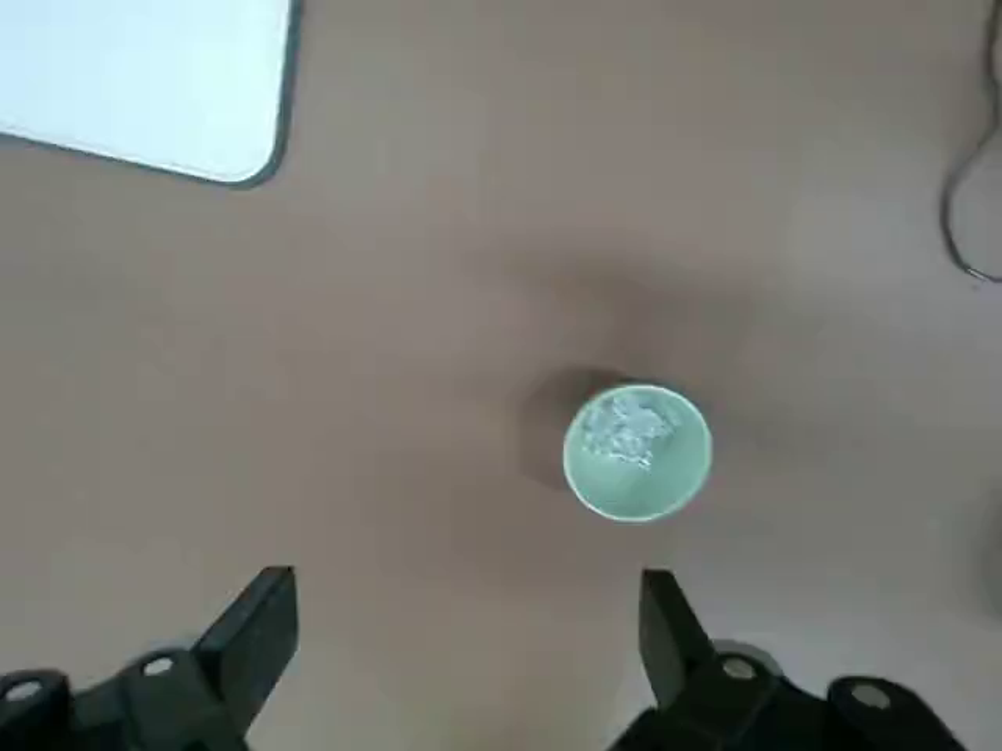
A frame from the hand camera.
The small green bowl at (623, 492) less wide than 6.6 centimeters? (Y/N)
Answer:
N.
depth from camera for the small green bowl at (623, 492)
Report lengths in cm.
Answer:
Approximately 52.7 centimeters.
